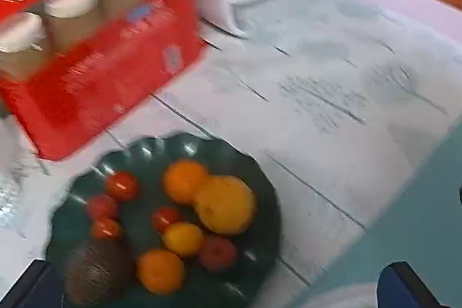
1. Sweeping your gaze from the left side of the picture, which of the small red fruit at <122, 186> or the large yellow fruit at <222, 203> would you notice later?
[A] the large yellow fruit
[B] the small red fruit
A
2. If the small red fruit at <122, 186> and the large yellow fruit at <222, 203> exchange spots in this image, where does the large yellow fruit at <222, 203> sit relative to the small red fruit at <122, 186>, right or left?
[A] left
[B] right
A
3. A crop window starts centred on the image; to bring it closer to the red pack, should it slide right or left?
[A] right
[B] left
B
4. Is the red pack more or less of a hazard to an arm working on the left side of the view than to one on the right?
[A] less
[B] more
B
